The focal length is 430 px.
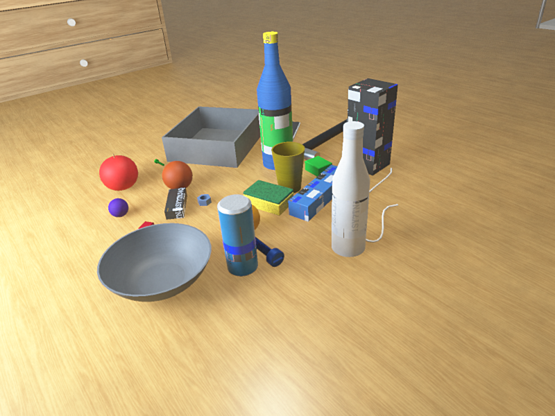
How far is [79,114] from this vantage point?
1.418m

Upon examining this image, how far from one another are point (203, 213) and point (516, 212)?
0.615 meters

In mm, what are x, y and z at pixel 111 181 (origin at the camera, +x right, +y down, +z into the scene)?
(-363, -58, 930)

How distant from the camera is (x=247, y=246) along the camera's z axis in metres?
0.677

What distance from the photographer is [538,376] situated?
530 mm

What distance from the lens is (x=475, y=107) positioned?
4.157ft

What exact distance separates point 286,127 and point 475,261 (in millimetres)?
484

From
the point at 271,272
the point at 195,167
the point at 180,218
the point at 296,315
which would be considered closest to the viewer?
the point at 296,315

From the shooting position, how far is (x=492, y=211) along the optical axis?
82.5 cm

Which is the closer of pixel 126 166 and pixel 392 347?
pixel 392 347

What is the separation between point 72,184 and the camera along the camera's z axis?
1.012m

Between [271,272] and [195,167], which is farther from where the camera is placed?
[195,167]

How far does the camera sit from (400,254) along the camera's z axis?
2.417 ft

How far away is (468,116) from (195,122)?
780mm

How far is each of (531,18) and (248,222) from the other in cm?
234.9

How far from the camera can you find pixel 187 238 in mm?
753

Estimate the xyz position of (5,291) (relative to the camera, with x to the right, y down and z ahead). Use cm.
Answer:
(-45.8, 14.0, 71.5)
